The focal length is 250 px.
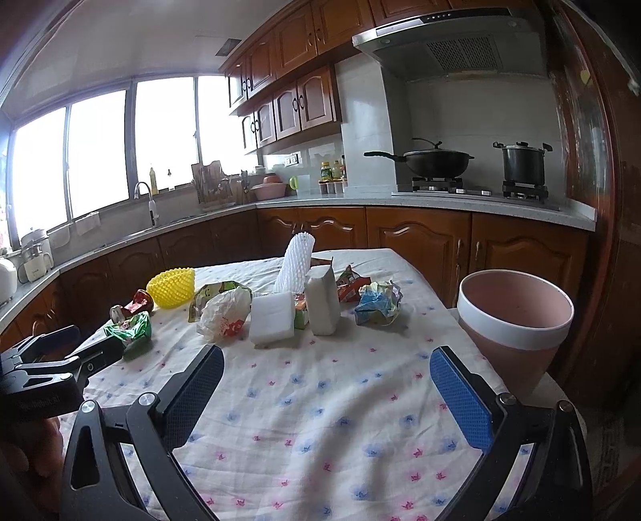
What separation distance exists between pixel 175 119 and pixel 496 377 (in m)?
2.542

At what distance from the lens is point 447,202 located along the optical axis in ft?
2.464

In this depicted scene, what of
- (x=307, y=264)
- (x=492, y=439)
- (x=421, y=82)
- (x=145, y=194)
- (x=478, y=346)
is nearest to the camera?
(x=492, y=439)

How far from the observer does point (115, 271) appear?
1.015 m

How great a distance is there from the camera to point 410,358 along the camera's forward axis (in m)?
0.246

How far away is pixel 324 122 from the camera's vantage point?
1294 mm

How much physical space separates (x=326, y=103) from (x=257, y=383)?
1528 mm

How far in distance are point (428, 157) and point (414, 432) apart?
1.054 metres

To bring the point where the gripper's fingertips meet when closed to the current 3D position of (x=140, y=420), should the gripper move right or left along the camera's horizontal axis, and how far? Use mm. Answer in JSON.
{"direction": "left", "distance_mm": 57}

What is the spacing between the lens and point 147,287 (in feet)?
1.344

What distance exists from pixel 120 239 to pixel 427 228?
6.393 ft

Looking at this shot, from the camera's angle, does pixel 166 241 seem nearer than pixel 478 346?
No

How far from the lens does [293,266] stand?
0.390 meters

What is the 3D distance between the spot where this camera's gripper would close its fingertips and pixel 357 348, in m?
0.160

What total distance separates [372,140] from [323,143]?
2.193 feet

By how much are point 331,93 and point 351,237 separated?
911 millimetres

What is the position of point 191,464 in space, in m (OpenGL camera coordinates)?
(-0.111, -0.157, -0.135)

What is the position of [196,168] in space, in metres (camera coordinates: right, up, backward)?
(-1.011, 0.833, -1.606)

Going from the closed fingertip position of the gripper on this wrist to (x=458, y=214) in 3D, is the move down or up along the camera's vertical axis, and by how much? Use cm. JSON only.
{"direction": "up", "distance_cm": 24.5}

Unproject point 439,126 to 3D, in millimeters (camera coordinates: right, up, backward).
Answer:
(641, 833, -1099)

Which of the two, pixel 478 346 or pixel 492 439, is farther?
pixel 478 346

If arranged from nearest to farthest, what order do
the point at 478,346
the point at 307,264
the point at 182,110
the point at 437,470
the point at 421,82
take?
the point at 437,470 → the point at 478,346 → the point at 307,264 → the point at 421,82 → the point at 182,110

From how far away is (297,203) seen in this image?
131.0 centimetres

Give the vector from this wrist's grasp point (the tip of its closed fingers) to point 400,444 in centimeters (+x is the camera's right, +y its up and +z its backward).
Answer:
(5.6, -9.4, -2.2)

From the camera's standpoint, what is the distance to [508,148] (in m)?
0.698

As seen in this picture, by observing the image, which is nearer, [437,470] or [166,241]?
[437,470]

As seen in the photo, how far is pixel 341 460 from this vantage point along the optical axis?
0.145 metres
